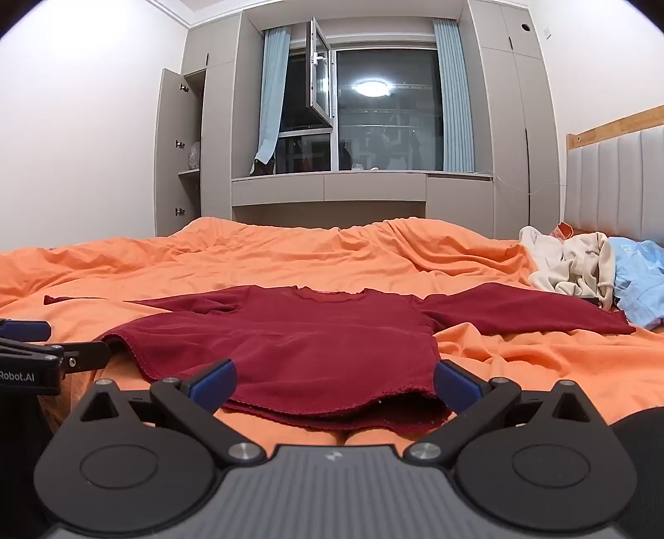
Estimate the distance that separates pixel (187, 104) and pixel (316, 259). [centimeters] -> 214.7
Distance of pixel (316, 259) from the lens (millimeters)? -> 1084
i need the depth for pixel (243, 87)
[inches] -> 79.3
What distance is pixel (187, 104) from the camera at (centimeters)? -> 207.5
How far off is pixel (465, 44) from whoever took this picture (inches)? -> 70.8
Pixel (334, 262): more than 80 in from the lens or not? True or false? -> False
